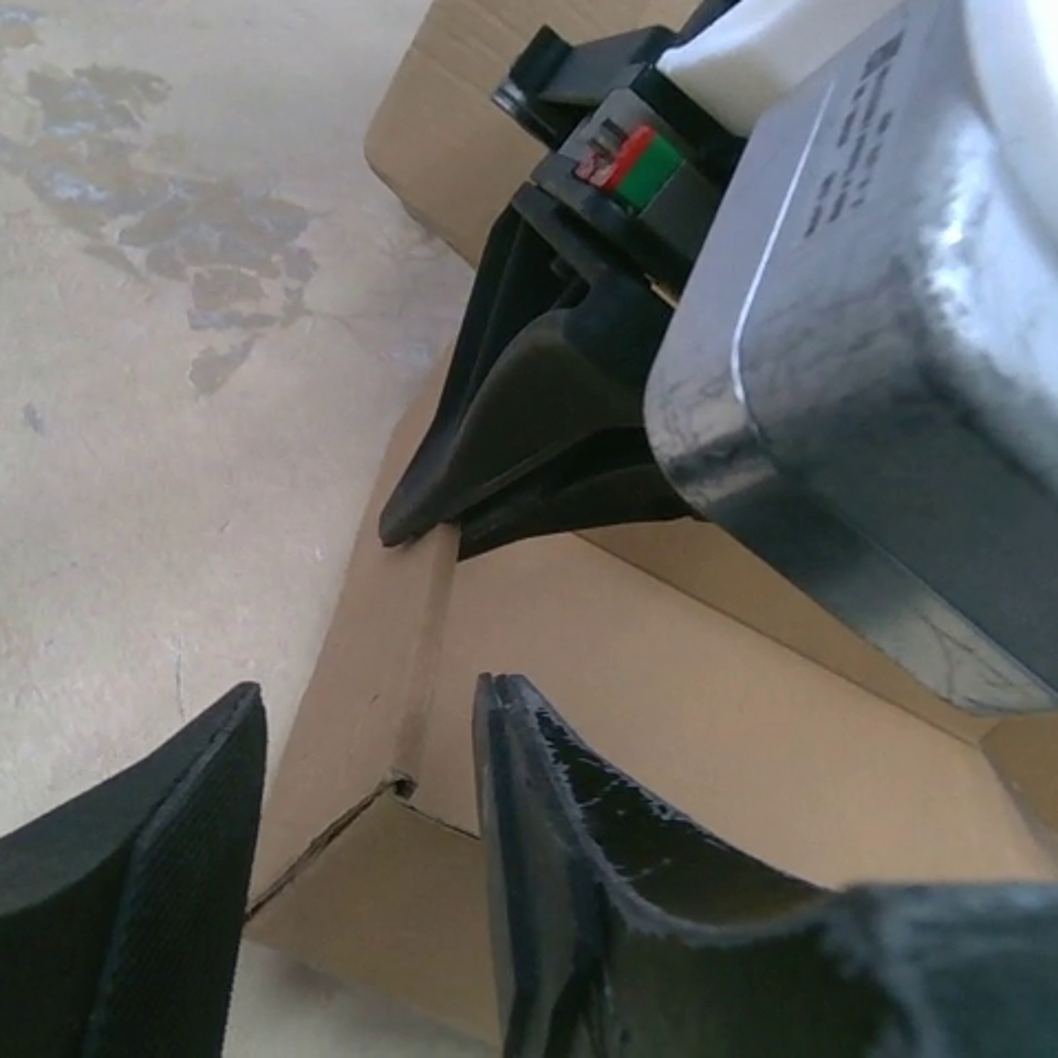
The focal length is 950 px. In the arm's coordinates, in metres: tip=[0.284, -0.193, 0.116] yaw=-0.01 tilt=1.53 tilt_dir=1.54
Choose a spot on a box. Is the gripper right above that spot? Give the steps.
Box: at (726, 693)
Where the gripper would land: (382, 692)
Error right in the picture ≈ 0.159 m
Error up in the picture ≈ 0.089 m
Picture right, in the arm's axes = (cos(yaw), sin(yaw)) = (cos(-0.01), sin(-0.01)) = (1.000, -0.010)
Picture up, in the arm's axes = (-sin(yaw), cos(yaw)) = (0.010, 1.000)
Move = error right × picture right + error up × picture up = 0.159 × (1.000, -0.010) + 0.089 × (0.010, 1.000) = (0.160, 0.087) m
Goal = tip + move = (0.284, -0.193) + (0.160, 0.087) = (0.444, -0.106) m
Length of the move = √(0.160² + 0.087²) = 0.182 m
Lined up (within 0.02 m)? 0.182 ≥ 0.02, so no
